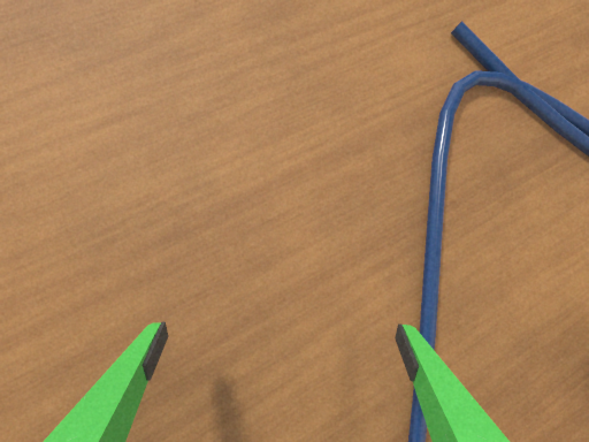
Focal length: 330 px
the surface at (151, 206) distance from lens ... 13 cm
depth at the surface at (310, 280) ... 14 cm
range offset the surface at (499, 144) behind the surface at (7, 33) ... 4 cm
